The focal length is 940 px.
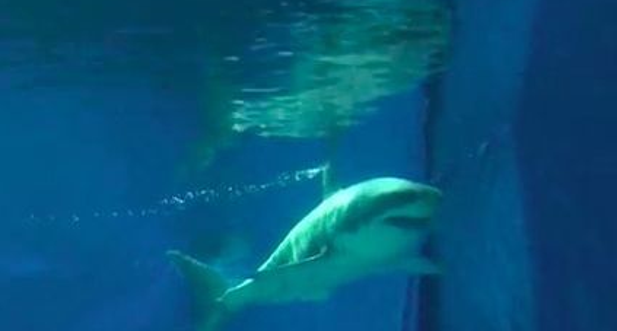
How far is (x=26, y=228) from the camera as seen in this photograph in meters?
33.9

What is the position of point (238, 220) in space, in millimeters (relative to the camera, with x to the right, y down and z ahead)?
(-2353, 1873, 31920)

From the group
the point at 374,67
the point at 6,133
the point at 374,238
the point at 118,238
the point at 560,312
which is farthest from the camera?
the point at 118,238

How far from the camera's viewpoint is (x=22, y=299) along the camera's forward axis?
31084 millimetres

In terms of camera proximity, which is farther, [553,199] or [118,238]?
[118,238]

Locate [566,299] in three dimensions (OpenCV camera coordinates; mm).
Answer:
(3323, 1726, 11908)

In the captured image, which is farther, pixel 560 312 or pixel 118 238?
pixel 118 238

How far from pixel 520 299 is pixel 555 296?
2.26 ft

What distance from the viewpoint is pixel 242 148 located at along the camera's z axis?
26.9 metres

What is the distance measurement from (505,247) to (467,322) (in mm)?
1346

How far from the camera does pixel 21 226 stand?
3397 cm

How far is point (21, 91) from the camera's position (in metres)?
19.8

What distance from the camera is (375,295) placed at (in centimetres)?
2530

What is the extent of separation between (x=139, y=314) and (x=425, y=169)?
732 inches

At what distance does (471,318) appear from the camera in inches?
538

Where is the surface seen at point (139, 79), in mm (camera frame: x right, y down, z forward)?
(-3417, -1737, 19425)

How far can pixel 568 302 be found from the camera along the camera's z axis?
11.9 meters

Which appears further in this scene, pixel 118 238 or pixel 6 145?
pixel 118 238

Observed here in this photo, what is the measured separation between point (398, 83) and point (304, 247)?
8426 millimetres

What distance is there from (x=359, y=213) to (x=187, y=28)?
693 centimetres

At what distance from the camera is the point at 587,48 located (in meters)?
12.3

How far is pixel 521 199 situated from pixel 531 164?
1.63ft

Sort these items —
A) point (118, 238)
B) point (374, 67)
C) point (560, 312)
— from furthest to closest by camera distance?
point (118, 238)
point (374, 67)
point (560, 312)
